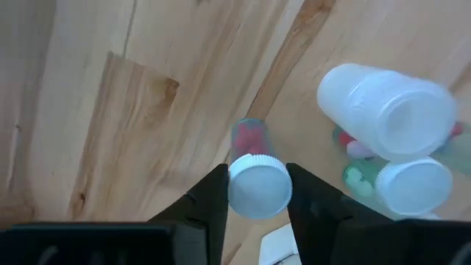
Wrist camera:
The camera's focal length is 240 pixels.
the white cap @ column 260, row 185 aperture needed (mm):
24
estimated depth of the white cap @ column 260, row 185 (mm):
91
